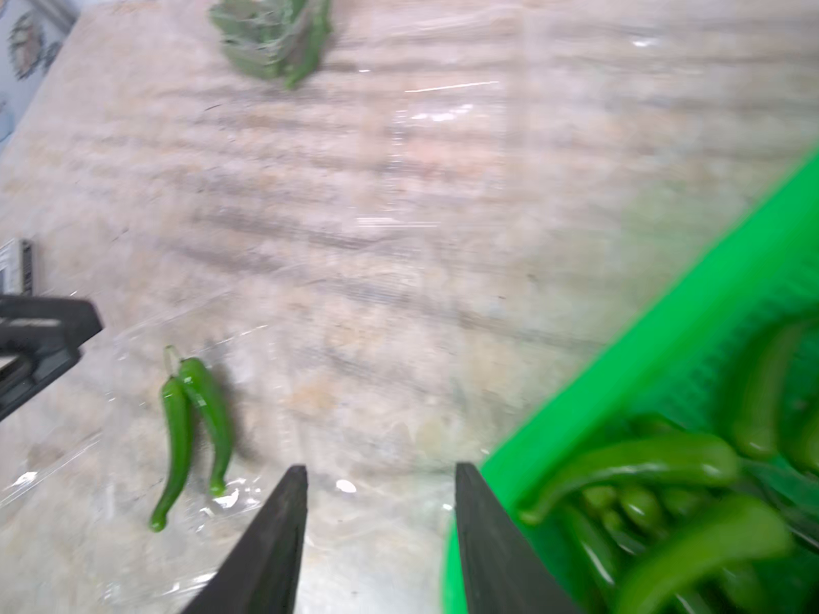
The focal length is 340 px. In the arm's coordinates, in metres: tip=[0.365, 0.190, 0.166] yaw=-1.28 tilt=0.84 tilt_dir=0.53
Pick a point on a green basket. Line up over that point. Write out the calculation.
Green basket: at (748, 271)
Spot straight below the gripper: (439, 452)
Error right in the picture ≈ 0.137 m
Error up in the picture ≈ 0.072 m
Picture right, in the arm's axes = (cos(yaw), sin(yaw)) = (cos(-1.28), sin(-1.28)) = (0.287, -0.958)
Picture up, in the arm's axes = (-sin(yaw), cos(yaw)) = (0.958, 0.287)
Move = error right × picture right + error up × picture up = 0.137 × (0.287, -0.958) + 0.072 × (0.958, 0.287) = (0.108, -0.111) m
Target = tip + move = (0.365, 0.190) + (0.108, -0.111) = (0.473, 0.079) m
Length of the move = √(0.108² + (-0.111)²) = 0.155 m
Lined up already (within 0.02 m)? 0.155 ≥ 0.02, so no
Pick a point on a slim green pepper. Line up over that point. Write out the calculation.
Slim green pepper: at (171, 393)
Spot straight below the gripper: (439, 452)
Error right in the picture ≈ -0.211 m
Error up in the picture ≈ 0.038 m
Picture right, in the arm's axes = (cos(yaw), sin(yaw)) = (cos(-1.28), sin(-1.28)) = (0.287, -0.958)
Picture up, in the arm's axes = (-sin(yaw), cos(yaw)) = (0.958, 0.287)
Move = error right × picture right + error up × picture up = -0.211 × (0.287, -0.958) + 0.038 × (0.958, 0.287) = (-0.024, 0.213) m
Target = tip + move = (0.365, 0.190) + (-0.024, 0.213) = (0.341, 0.403) m
Length of the move = √((-0.024)² + 0.213²) = 0.214 m
Lined up already (within 0.02 m)? 0.214 ≥ 0.02, so no
